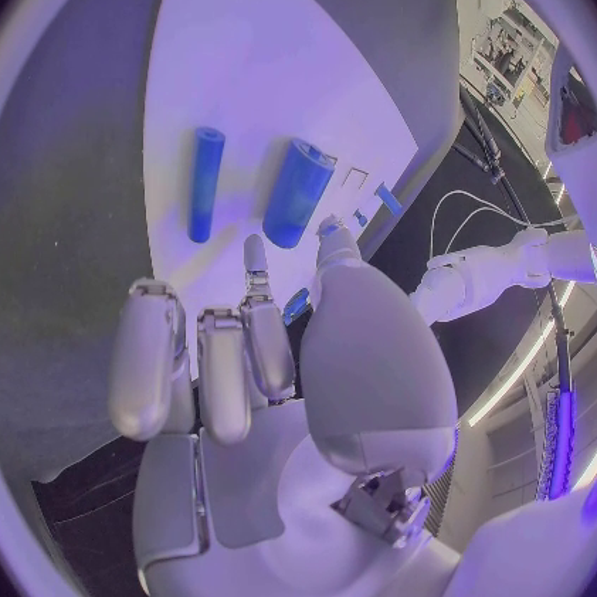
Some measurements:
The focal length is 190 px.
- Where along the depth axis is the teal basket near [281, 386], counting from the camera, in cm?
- The camera can't see the teal basket from here.
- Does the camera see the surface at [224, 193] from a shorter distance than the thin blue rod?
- no
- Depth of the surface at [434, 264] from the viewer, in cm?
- Approximately 34.0 cm.
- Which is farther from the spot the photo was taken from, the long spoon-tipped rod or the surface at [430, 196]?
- I can't answer that: there isn't a long spoon-tipped rod in the photo.
